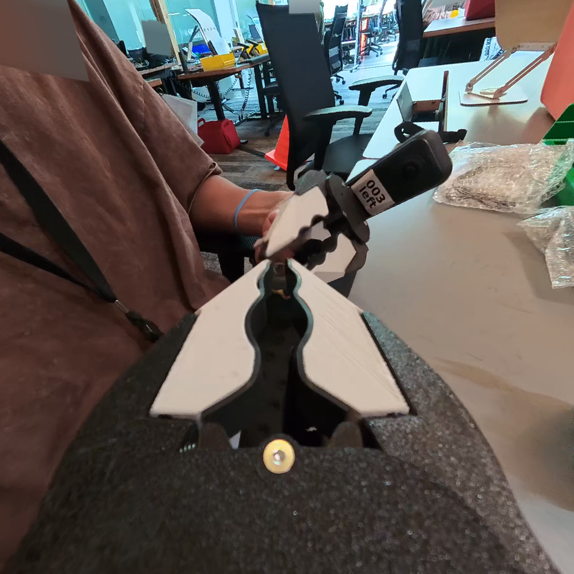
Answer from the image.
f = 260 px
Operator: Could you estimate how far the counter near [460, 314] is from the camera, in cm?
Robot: 29.2 cm
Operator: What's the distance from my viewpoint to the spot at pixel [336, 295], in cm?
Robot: 10.4 cm
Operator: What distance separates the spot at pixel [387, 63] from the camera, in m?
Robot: 4.861 m
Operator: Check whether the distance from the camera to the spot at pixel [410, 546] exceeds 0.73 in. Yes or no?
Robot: yes
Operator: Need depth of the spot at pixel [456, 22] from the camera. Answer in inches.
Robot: 82.8 in
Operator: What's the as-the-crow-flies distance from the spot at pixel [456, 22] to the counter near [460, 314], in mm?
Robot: 2999 mm
